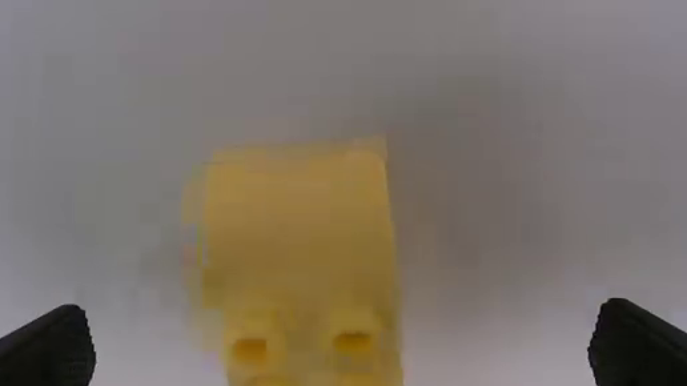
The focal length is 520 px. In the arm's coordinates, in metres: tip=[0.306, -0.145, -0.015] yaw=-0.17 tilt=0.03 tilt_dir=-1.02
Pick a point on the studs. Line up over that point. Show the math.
Studs: at (356, 340)
Where the gripper would land: (344, 332)
Offset right in the picture ≈ 0.001 m
Offset up in the picture ≈ 0.003 m
Picture right, in the arm's axes = (cos(yaw), sin(yaw)) = (cos(-0.17), sin(-0.17)) = (0.986, -0.169)
Picture up, in the arm's axes = (-sin(yaw), cos(yaw)) = (0.169, 0.986)
Move = offset right × picture right + offset up × picture up = 0.001 × (0.986, -0.169) + 0.003 × (0.169, 0.986) = (0.001, 0.003) m
Target = tip + move = (0.306, -0.145) + (0.001, 0.003) = (0.307, -0.142) m
Distance to move = √(0.001² + 0.003²) = 0.003 m
Lined up already (within 0.02 m)? 0.003 < 0.02, so yes
